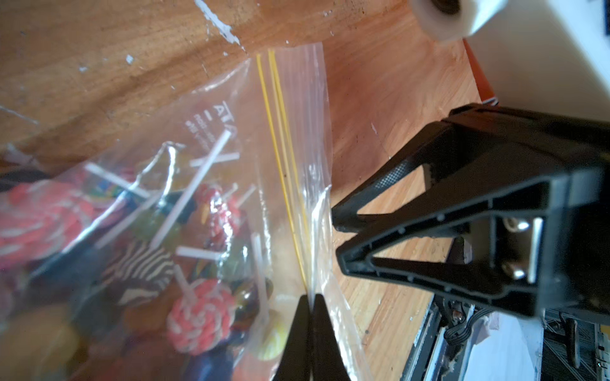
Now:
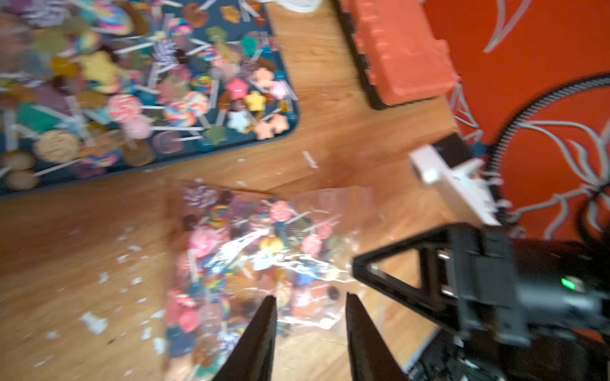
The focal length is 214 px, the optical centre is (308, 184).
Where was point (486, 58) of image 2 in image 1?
out of view
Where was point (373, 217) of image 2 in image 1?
[363, 130]
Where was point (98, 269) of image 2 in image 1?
out of view
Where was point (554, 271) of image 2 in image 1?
moved
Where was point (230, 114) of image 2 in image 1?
out of view
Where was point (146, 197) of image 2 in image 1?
out of view
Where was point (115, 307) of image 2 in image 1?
out of view
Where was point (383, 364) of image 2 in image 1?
on the gripper
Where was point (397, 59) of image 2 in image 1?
out of view
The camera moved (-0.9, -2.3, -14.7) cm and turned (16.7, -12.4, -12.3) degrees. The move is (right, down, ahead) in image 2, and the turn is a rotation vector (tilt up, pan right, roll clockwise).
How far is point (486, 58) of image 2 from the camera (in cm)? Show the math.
Match in image 1: out of view, so can't triangulate
Estimated depth: about 46.2 cm
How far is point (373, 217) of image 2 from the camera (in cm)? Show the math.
Match in image 1: (363, 130)
Lens distortion: small
Without the rotation = (363, 130) rotated by (-16.7, 12.4, 12.3) degrees = (419, 210)
Disparity in x = 419 - 373 = 46 px
Pixels from centre = 419 - 308 = 111 px
Depth = (focal length * move right - pixels from centre * move ahead) / disparity = (214 * (-0.9) - 111 * (-14.7)) / 46 = (-192.6 - (-1631.7)) / 46 = 1439.1 / 46 = 31.3 cm
